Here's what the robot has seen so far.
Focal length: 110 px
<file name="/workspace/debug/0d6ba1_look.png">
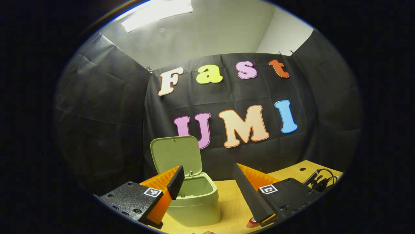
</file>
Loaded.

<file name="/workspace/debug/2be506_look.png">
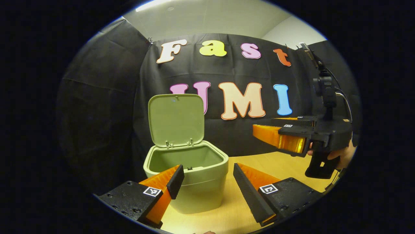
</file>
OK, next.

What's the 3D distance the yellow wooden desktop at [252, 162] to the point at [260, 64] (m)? 0.84
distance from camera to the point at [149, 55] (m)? 0.70
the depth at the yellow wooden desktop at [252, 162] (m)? 0.57
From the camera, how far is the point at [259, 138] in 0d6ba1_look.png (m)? 0.64
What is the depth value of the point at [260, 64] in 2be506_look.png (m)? 0.65
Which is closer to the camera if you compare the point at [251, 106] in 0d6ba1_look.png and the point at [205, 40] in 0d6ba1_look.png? point at [251, 106] in 0d6ba1_look.png
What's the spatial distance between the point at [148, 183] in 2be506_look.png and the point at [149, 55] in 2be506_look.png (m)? 1.11
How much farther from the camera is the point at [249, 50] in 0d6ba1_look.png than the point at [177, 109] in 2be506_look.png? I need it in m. 1.31
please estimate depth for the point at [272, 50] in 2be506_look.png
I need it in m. 0.61
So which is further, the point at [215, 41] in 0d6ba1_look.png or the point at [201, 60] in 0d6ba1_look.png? point at [215, 41] in 0d6ba1_look.png
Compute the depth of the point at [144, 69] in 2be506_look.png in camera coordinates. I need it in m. 0.72
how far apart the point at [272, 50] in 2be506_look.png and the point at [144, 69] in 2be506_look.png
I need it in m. 1.20
